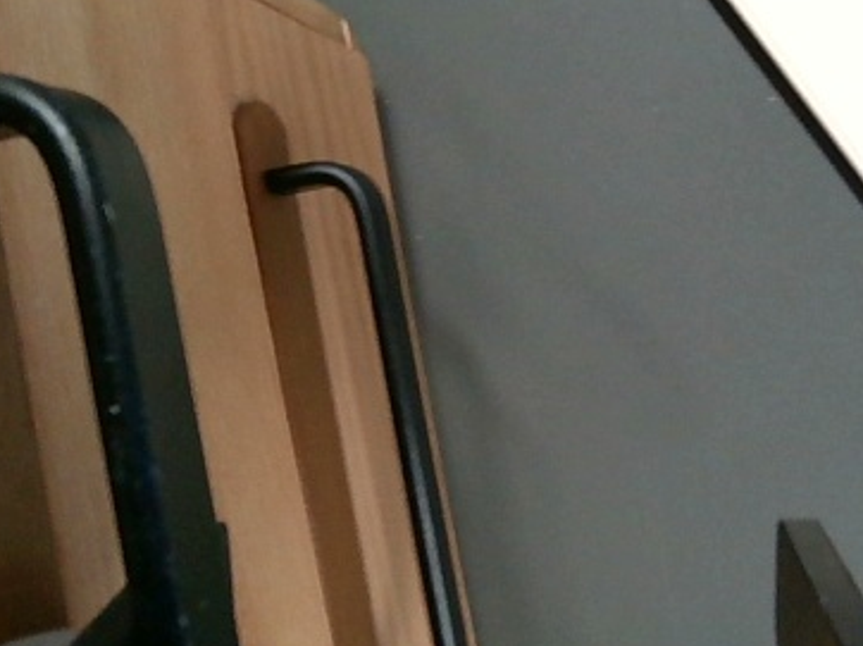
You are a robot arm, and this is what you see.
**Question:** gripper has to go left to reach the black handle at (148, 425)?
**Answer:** Yep.

